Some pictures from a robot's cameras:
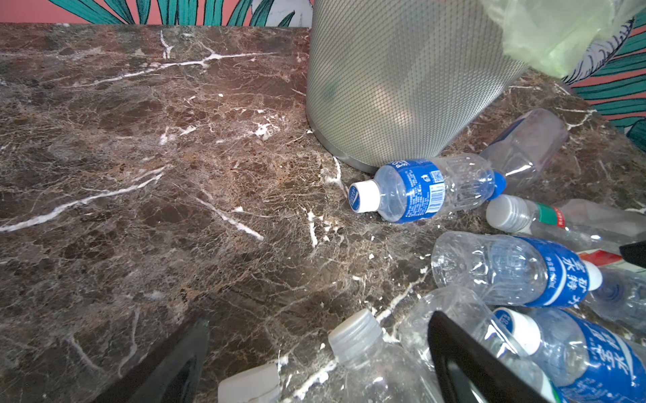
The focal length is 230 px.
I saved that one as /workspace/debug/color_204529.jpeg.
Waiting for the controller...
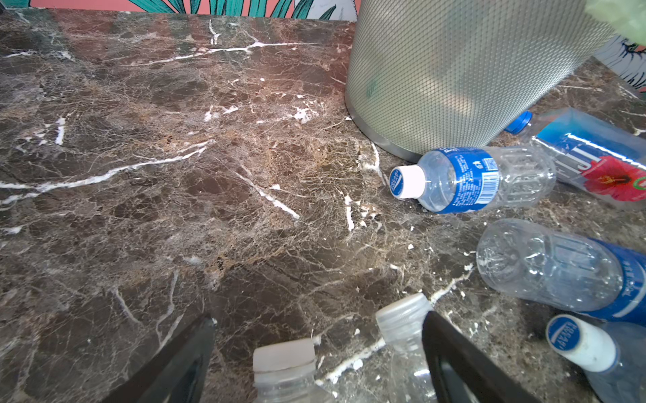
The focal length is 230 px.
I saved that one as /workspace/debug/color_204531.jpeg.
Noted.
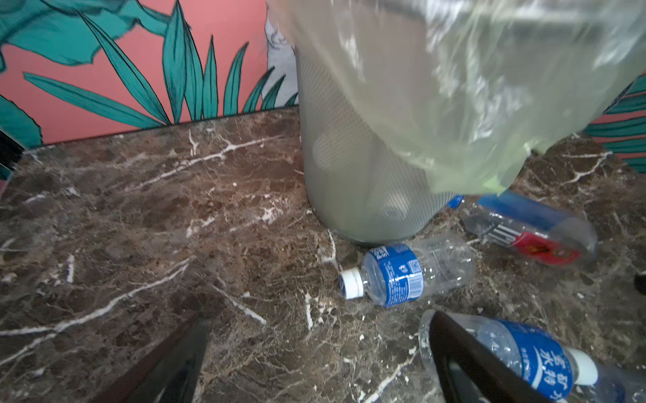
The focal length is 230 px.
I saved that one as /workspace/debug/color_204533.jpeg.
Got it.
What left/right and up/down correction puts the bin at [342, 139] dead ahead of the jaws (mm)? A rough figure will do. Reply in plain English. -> Lining the jaws up with the bin at [342, 139] requires a translation of 25 mm to the right and 38 mm up.
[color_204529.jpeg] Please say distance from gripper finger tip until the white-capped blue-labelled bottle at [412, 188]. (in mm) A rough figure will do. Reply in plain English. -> From the end effector fingertips to the white-capped blue-labelled bottle at [412, 188] it is 169 mm.
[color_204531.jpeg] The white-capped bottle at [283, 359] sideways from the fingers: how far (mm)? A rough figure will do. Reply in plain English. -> Measured sideways from the fingers, the position of the white-capped bottle at [283, 359] is 19 mm to the left.
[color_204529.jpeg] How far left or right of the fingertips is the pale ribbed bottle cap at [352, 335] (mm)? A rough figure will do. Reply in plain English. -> Relative to the jaws, the side-to-side position of the pale ribbed bottle cap at [352, 335] is 27 mm to the right.
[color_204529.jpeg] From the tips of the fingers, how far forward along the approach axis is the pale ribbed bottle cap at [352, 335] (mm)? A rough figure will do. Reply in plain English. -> For the fingertips to be even with the pale ribbed bottle cap at [352, 335], the arm must advance 42 mm.
